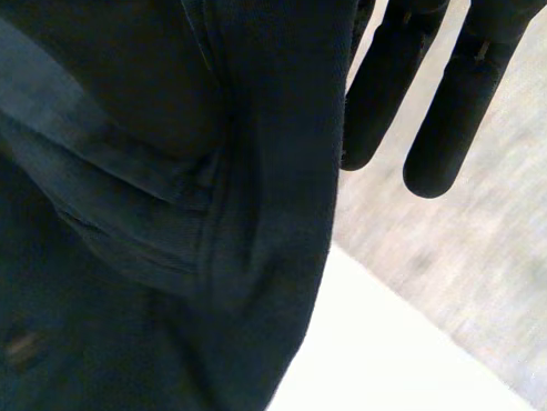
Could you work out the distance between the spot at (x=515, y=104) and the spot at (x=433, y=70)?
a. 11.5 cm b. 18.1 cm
a. 11.5 cm
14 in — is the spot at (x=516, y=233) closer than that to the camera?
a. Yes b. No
b. No
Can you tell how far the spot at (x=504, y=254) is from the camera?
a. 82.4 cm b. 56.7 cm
b. 56.7 cm
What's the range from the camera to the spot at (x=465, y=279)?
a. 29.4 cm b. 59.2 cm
b. 59.2 cm
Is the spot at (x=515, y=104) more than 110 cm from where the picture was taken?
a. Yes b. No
b. No
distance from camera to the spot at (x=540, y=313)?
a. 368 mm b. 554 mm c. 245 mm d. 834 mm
b. 554 mm
